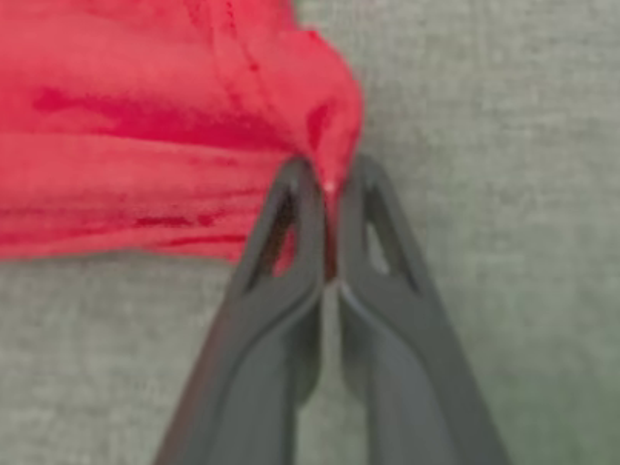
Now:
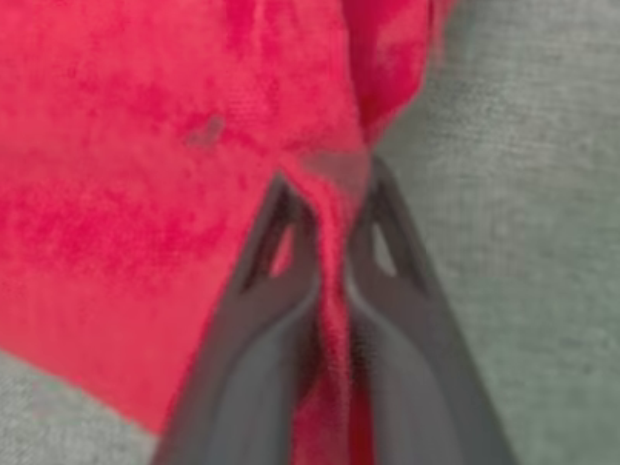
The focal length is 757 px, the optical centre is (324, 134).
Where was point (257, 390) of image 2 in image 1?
on the gripper
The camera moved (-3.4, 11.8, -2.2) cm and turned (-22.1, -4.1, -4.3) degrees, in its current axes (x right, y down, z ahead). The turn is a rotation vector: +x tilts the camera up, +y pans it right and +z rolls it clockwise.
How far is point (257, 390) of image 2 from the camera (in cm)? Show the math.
Same point in image 1: it moves with the camera, so can't triangulate
Depth by eye ≈ 6.9 cm
